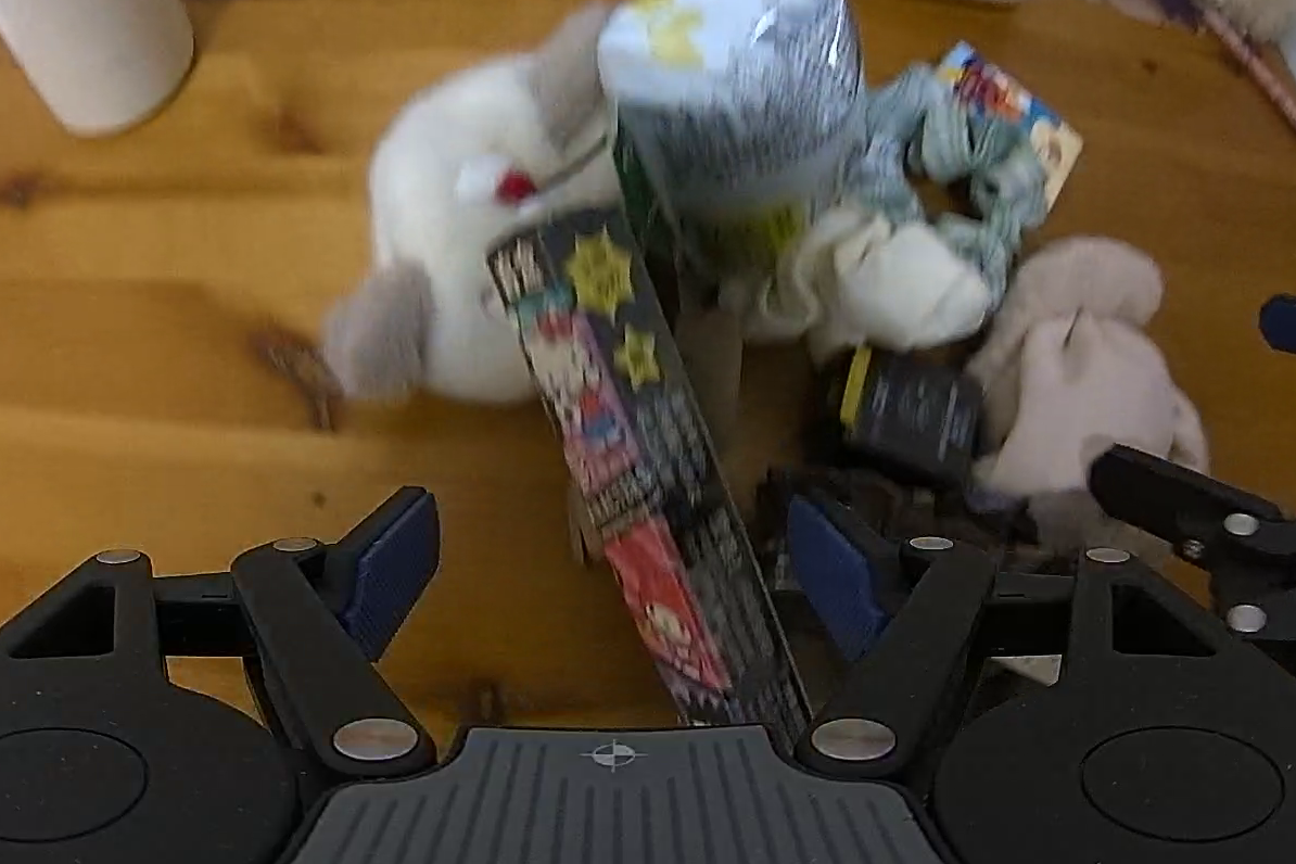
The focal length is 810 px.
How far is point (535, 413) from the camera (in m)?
0.234
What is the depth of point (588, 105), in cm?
21.5
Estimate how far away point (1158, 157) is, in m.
0.321
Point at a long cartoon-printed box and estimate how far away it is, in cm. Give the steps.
Location: (572, 282)
Opposite edges: (589, 513), (716, 463)
Size in the image = sqrt((716 - 589)^2 + (513 - 463)^2) = 136 px
True size: about 2.8 cm
Depth = focal length * true size / size in the image = 810 * 2.8 / 136 = 16.7 cm
